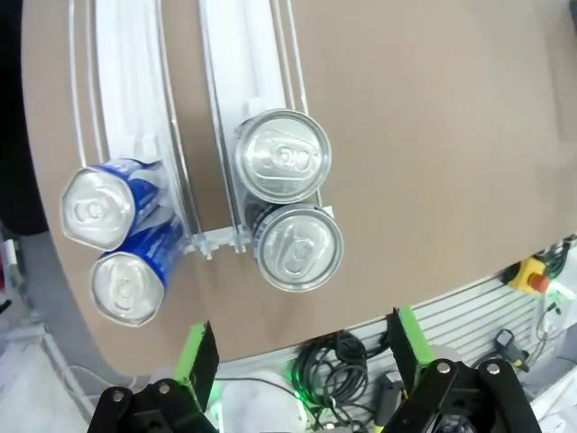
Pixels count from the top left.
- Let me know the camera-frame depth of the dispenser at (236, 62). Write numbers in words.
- twenty-eight centimetres
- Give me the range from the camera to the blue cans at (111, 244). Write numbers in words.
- eighteen centimetres
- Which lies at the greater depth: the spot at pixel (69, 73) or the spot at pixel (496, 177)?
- the spot at pixel (496, 177)
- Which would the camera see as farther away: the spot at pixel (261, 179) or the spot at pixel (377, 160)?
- the spot at pixel (377, 160)
